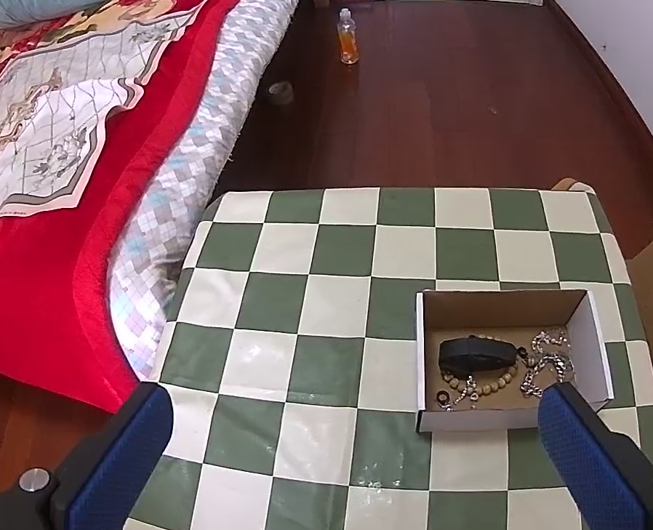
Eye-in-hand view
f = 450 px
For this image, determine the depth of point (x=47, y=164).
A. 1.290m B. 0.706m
B
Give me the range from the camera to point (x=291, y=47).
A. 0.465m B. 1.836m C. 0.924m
B
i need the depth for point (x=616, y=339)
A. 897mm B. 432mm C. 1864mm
B
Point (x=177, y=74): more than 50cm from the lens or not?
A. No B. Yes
B
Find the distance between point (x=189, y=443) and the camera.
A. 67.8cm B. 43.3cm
B
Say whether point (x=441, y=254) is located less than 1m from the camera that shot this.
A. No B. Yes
B
